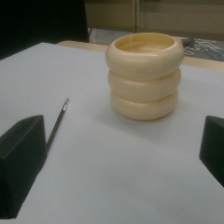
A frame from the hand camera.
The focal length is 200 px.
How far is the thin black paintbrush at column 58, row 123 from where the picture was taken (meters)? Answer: around 0.308 m
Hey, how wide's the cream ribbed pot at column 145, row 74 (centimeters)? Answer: around 9.7 cm
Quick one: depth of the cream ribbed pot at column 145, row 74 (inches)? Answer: around 9.6 in
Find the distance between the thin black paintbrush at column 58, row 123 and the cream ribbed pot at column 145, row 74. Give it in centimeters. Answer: around 14.9 cm
